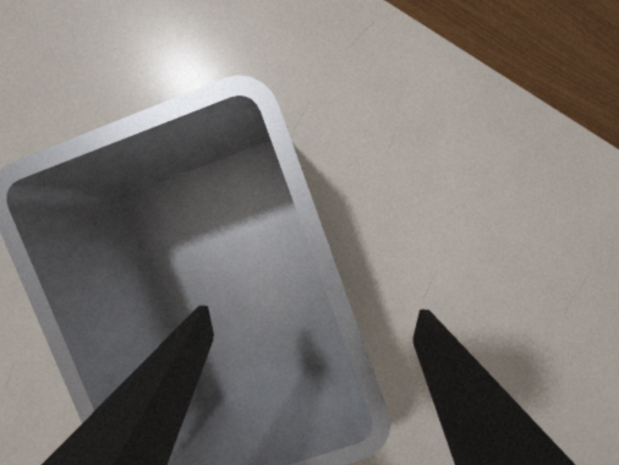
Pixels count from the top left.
Tell me the distance between the camera and the bin @ (182, 245). Answer in cm.
approximately 16.2 cm
Where along the depth axis is pixel (361, 173), counting from the camera in cm?
approximately 16.0 cm
What's the depth of pixel (618, 225) in this frame in cm?
approximately 15.7 cm
Give me the range from the camera to pixel (518, 353). Answer in cm.
approximately 16.4 cm
Find the depth of pixel (262, 415). Answer in cm.
approximately 13.8 cm
How far does pixel (200, 103) lie from the point of view of this shot in cm?
approximately 9.6 cm
